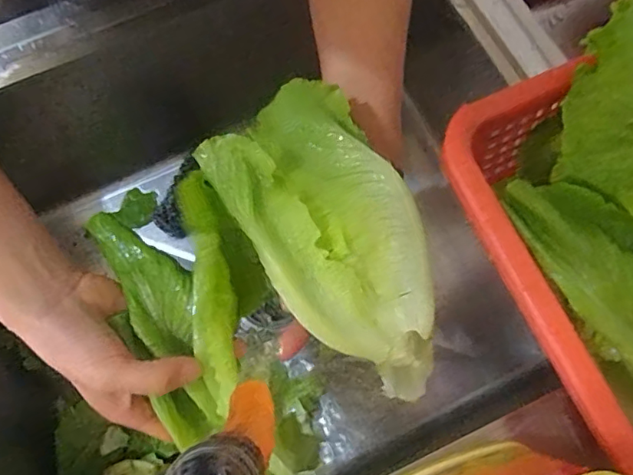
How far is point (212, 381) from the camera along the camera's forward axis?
1.127 ft

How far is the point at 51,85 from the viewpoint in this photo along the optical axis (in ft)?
1.622

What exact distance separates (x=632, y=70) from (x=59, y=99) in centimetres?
47.0

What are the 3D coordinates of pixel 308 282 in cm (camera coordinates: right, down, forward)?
(-0.5, 2.8, 33.0)

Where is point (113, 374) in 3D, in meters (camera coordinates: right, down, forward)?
(-0.118, 0.079, 0.317)

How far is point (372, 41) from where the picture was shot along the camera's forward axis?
1.237 ft

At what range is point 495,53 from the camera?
1.465 ft

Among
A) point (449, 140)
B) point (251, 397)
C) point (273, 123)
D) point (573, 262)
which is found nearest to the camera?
point (251, 397)

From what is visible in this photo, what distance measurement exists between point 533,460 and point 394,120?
0.252 meters

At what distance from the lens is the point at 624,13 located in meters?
0.303

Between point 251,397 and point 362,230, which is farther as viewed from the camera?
point 362,230

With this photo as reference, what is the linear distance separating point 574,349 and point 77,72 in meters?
0.463

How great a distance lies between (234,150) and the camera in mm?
338

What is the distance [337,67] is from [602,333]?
247mm

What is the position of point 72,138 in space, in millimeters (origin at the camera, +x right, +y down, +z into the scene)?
(-252, -102, 564)

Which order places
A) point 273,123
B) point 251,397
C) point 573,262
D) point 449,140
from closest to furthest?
1. point 251,397
2. point 573,262
3. point 449,140
4. point 273,123

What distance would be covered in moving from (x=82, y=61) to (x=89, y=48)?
0.013 m

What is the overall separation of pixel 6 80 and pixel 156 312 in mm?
274

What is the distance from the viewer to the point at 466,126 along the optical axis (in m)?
0.318

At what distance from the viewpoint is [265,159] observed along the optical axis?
332 millimetres

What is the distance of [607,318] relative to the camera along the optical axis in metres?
0.285

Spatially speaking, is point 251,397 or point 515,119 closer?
point 251,397

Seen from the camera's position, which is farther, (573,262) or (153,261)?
(153,261)
